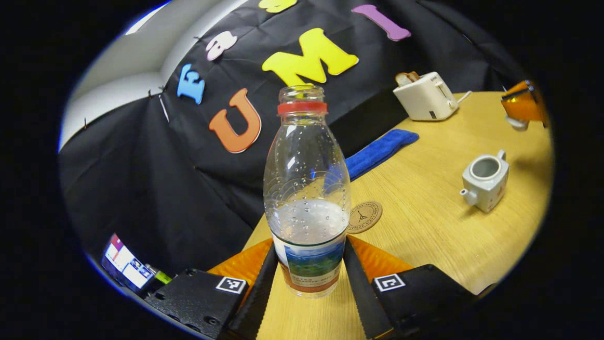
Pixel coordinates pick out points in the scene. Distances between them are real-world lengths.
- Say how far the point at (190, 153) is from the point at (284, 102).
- 0.961 m
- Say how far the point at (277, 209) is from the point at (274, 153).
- 0.040 m
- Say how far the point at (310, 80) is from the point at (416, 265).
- 0.708 m
